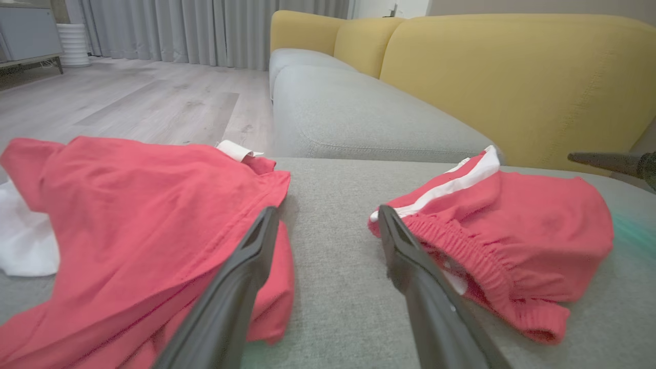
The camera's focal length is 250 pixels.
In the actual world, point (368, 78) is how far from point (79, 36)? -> 276.2 cm
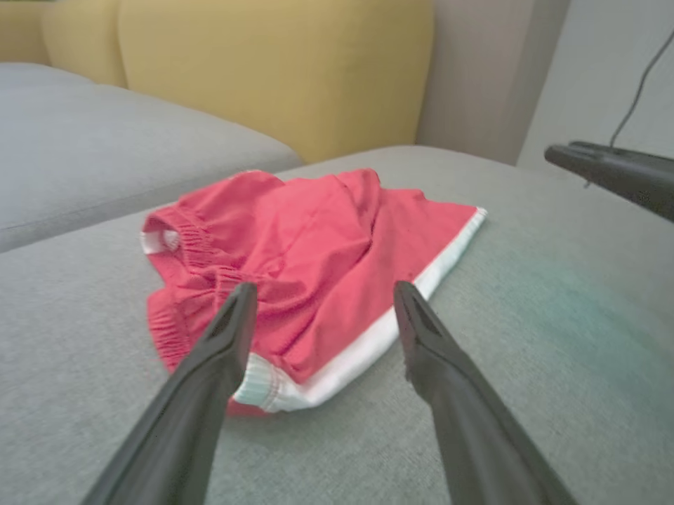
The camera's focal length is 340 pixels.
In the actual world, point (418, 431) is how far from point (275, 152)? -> 60.0 cm
